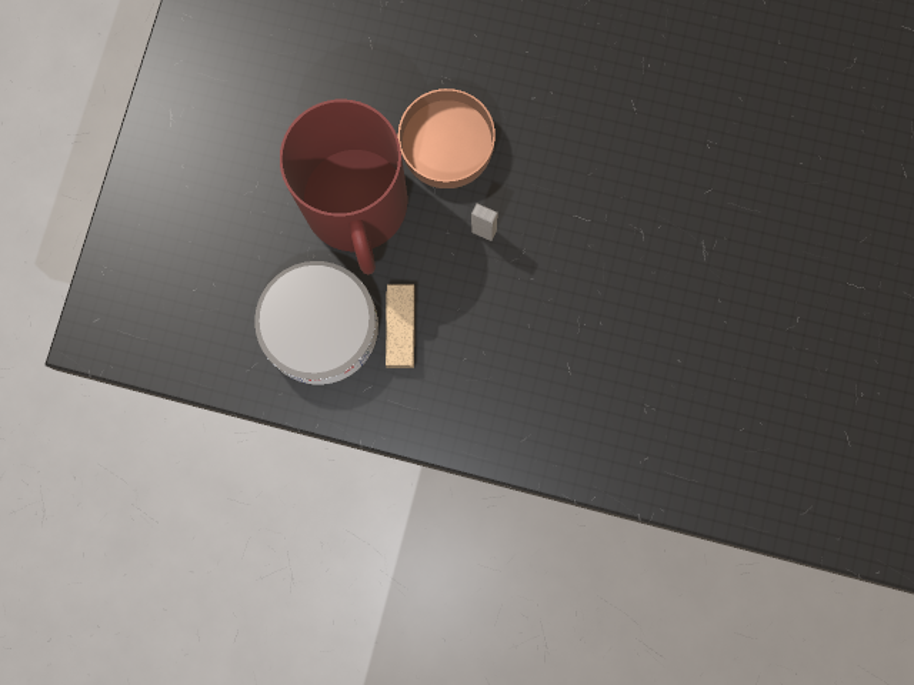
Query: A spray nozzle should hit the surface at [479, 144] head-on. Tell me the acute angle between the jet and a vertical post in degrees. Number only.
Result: 0
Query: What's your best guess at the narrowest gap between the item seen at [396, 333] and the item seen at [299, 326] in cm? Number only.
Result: 0.6
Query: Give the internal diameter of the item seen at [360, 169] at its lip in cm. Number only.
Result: 7.7
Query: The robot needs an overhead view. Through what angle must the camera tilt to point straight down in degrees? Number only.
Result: 10
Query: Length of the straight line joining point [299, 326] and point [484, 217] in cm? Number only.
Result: 15.0
